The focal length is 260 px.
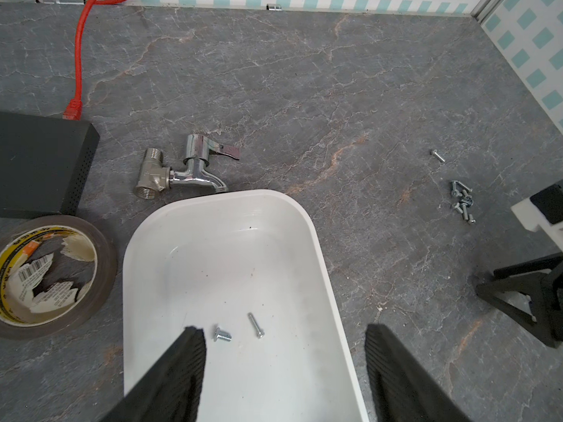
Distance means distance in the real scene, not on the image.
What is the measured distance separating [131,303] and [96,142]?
0.198 metres

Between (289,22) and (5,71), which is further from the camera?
(289,22)

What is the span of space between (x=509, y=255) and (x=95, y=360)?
0.510 metres

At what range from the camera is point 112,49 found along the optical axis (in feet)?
1.136

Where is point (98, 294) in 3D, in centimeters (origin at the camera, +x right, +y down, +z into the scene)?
(-16.0, 6.8, 22.9)

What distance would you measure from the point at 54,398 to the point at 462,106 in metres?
0.665

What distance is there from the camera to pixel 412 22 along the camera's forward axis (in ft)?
1.778

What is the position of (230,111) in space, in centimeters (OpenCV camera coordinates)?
(-7.2, -13.1, 35.2)

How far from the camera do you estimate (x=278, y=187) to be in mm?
327

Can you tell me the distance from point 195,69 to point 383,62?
0.337 meters

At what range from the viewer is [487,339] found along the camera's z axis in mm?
314

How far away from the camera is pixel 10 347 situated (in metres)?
0.221

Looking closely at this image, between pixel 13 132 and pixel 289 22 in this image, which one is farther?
pixel 289 22

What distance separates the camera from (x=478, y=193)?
1.305 feet

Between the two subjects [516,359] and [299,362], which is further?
[516,359]

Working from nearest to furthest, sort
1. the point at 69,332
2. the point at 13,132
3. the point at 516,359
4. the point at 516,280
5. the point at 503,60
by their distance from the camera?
the point at 69,332 < the point at 13,132 < the point at 516,280 < the point at 516,359 < the point at 503,60

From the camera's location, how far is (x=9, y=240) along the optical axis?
0.747ft

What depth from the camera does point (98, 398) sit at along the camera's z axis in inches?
8.75

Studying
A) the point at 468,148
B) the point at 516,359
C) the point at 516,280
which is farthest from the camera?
the point at 468,148

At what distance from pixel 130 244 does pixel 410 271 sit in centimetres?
30.8

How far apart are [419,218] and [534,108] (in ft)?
1.394

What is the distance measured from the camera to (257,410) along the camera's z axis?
0.240 m

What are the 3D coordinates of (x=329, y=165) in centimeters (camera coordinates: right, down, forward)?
(6.6, -6.1, 35.6)
